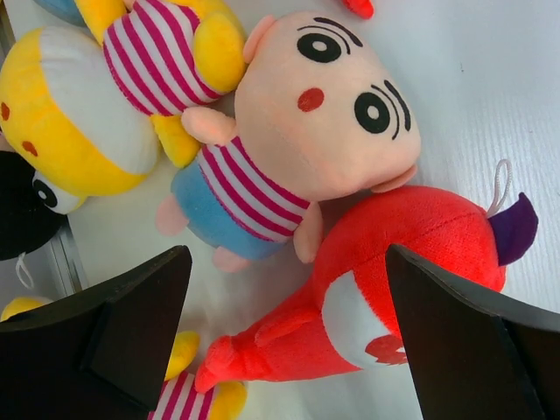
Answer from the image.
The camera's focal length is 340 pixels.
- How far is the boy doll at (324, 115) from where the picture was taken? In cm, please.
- 17.5 cm.
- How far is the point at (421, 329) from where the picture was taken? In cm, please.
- 11.0 cm.
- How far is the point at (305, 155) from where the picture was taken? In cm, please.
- 19.1 cm.
